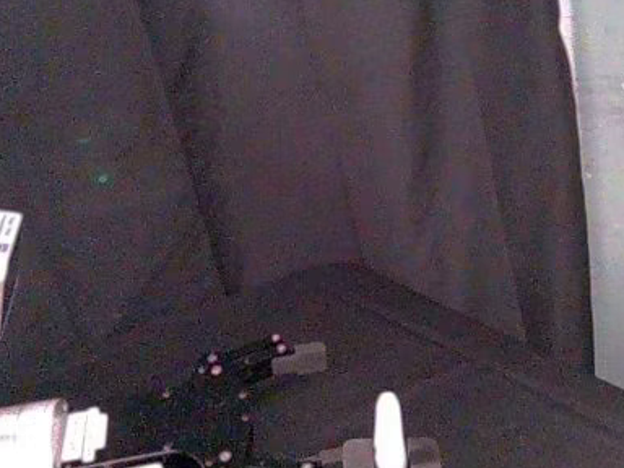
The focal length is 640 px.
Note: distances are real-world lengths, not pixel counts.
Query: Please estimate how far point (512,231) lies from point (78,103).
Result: Roughly 565 millimetres
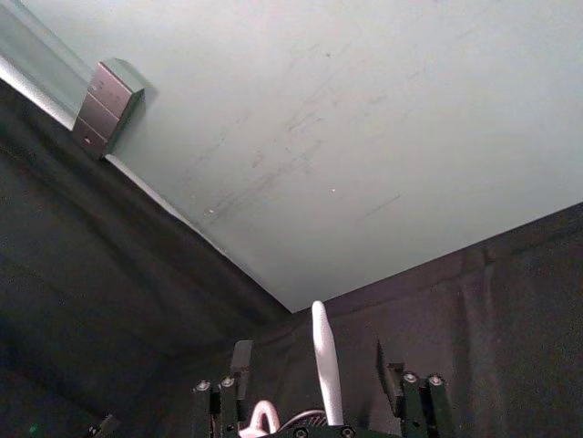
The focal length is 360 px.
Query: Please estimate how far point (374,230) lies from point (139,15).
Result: Roughly 645 millimetres
